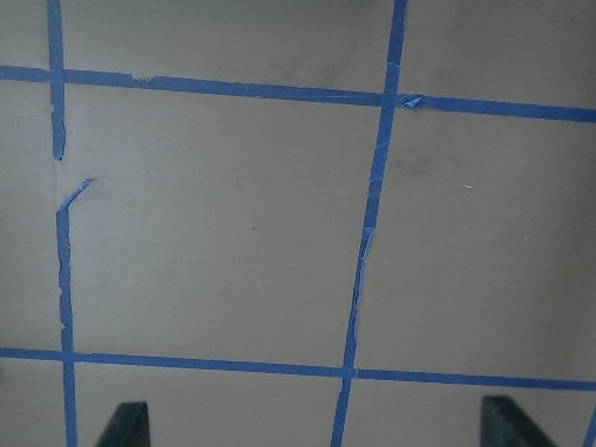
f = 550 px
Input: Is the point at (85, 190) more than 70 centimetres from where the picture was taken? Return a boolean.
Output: false
